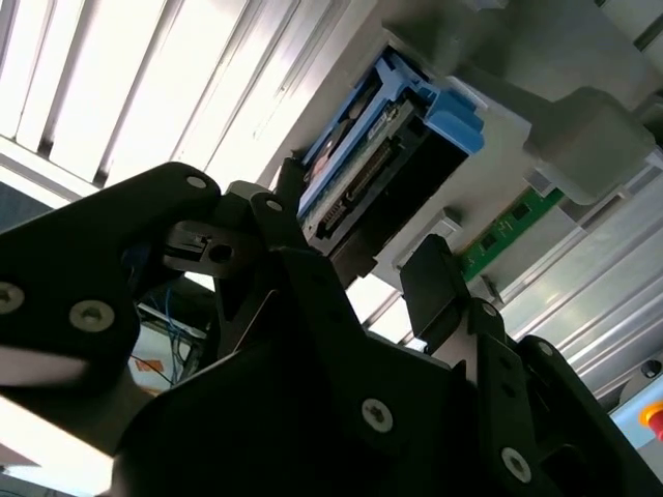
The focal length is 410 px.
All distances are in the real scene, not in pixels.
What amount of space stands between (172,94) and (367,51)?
0.412 ft

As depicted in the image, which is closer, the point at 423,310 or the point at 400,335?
the point at 423,310

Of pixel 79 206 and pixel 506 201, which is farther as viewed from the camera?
pixel 506 201

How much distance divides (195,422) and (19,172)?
1.046 feet

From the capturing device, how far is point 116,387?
0.208ft

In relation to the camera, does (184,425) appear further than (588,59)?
No

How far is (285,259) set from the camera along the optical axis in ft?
0.288

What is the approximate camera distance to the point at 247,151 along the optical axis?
0.914 ft

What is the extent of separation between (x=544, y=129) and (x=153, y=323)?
4.358 ft

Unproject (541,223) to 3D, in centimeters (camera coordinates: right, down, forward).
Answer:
(15.2, -1.7, 29.3)

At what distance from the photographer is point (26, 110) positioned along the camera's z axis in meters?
0.268

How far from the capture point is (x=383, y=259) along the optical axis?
1.020 ft

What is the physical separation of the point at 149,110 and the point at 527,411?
272mm

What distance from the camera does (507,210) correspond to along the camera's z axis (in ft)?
0.938

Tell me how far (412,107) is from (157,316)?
4.238ft

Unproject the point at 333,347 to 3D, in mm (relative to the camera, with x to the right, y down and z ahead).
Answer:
(1, 18, 72)

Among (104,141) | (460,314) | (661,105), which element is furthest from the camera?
(104,141)

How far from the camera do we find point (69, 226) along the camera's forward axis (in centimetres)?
7.4

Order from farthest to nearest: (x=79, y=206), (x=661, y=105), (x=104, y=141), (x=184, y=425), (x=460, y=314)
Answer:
(x=104, y=141) → (x=661, y=105) → (x=460, y=314) → (x=79, y=206) → (x=184, y=425)

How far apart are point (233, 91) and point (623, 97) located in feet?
0.790

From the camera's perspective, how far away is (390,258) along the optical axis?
12.20 inches

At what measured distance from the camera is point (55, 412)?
5.7cm

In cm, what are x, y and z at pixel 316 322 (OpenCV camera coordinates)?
(-0.3, 1.4, 7.5)
